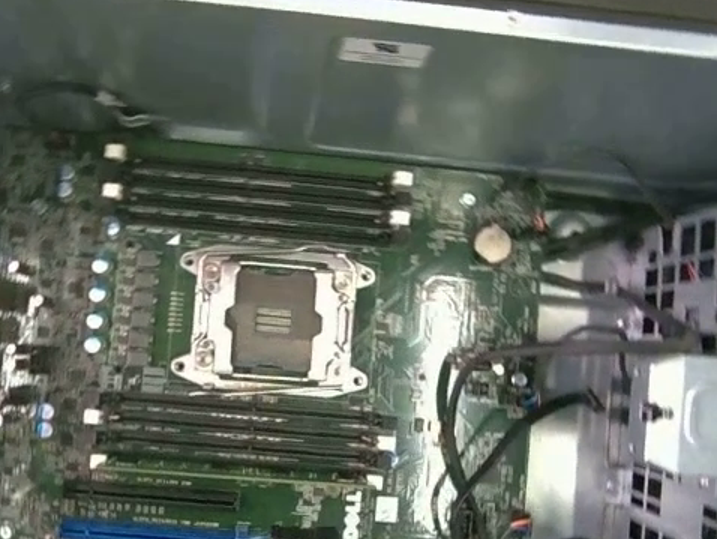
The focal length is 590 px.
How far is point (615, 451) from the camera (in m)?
0.333
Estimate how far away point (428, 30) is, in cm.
17.6
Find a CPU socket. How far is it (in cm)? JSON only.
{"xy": [273, 314], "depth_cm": 31.2}
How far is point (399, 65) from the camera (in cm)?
21.6
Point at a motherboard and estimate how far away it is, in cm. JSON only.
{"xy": [213, 374], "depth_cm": 30.9}
